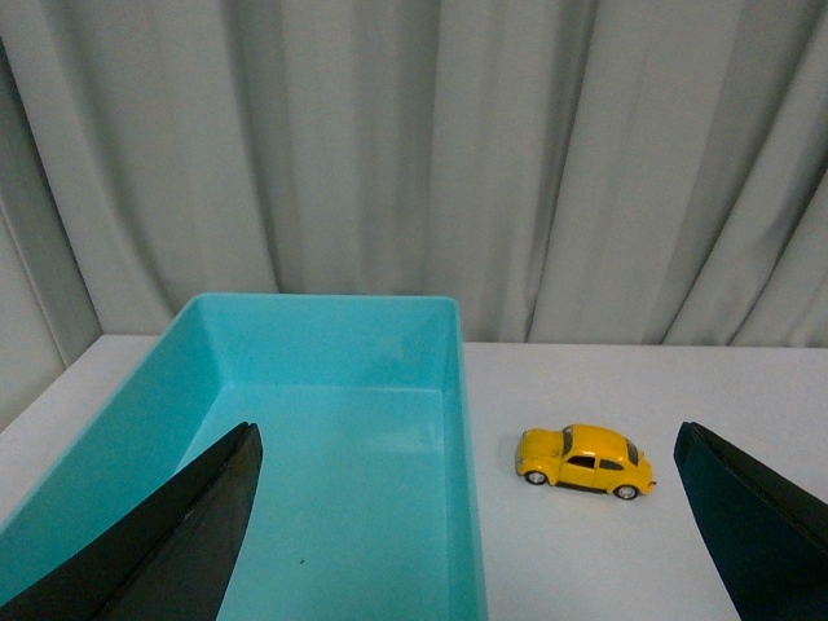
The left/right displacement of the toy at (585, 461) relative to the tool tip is 4.9 inches right.
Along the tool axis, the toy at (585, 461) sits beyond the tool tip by 8.2 inches.
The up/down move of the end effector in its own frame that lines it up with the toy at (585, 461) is 8.8 inches down.
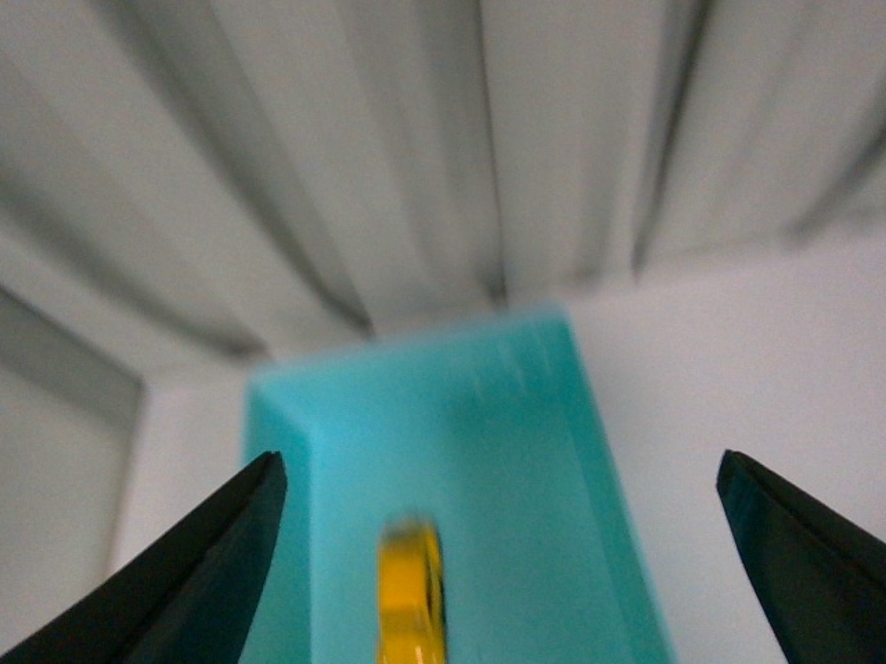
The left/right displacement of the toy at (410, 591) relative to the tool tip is 1.2 inches left.
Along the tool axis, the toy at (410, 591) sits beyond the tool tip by 6.0 inches.
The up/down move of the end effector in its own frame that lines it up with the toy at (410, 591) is 10.0 inches down.
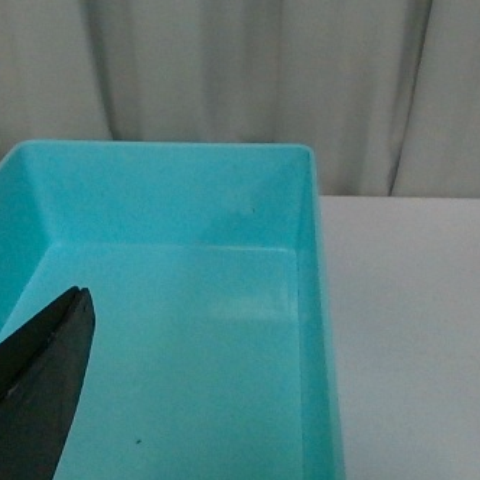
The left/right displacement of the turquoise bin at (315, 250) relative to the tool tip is 0.9 inches right.
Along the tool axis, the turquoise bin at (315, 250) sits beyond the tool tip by 8.0 inches.
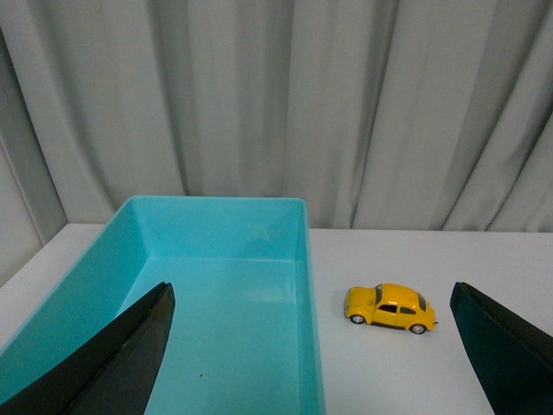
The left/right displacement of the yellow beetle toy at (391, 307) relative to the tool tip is 4.9 inches right.
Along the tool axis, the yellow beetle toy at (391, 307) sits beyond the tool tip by 8.3 inches.
